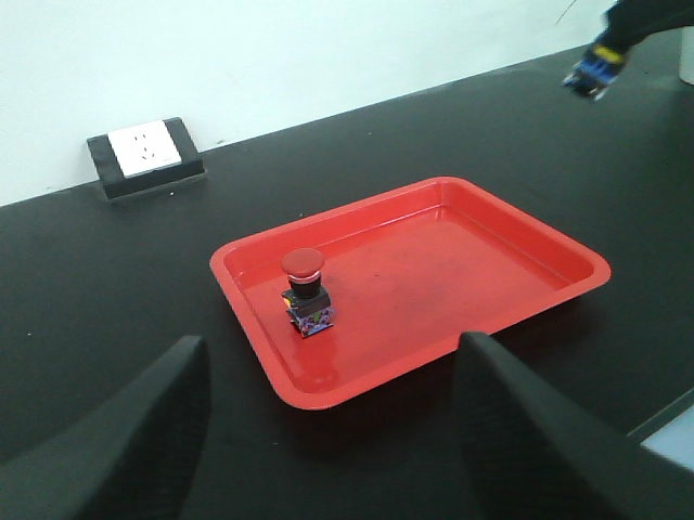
Q: Need depth of the spot at pixel column 303, row 169 from the camera.
A) 145 inches B) 32 inches C) 68 inches D) 306 inches
A: B
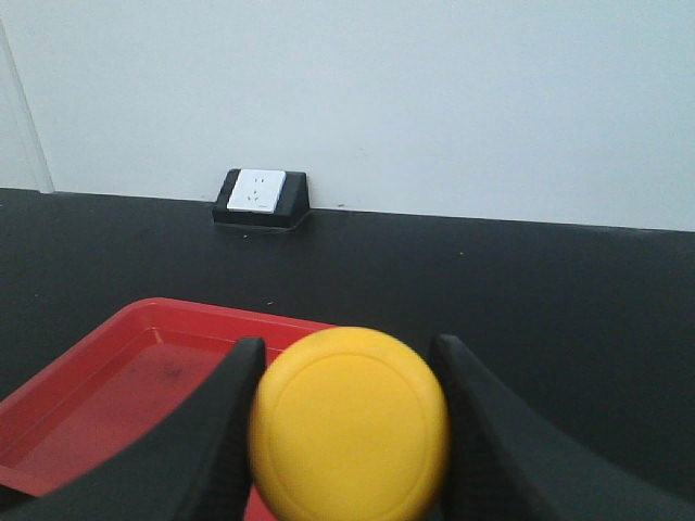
Q: Need depth of the spot at pixel column 561, row 173 from the camera.
A) 32 inches B) 19 inches
A: A
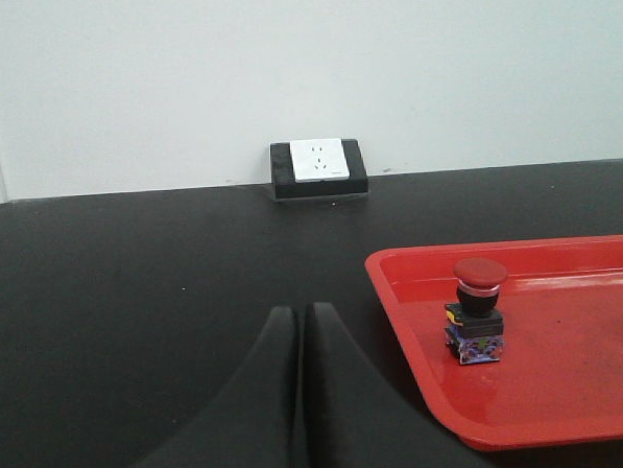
Q: Need depth of the spot at pixel column 464, row 316 from the camera.
A) 16 inches B) 22 inches
A: A
